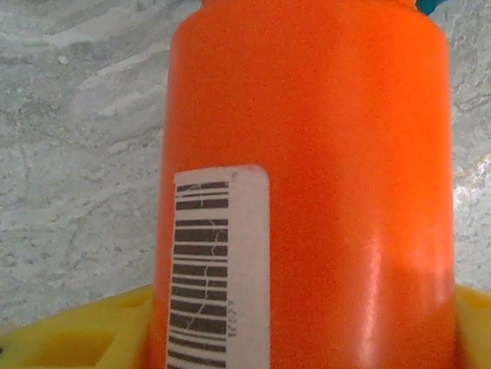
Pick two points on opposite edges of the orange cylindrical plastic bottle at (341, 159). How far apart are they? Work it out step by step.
Real size ≈ 4.7 cm
Edges: (163, 159), (450, 159)
Apparent size = 450 - 163 = 287 px
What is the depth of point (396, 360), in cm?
5.8
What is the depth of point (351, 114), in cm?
6.0
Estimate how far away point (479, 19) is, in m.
0.154
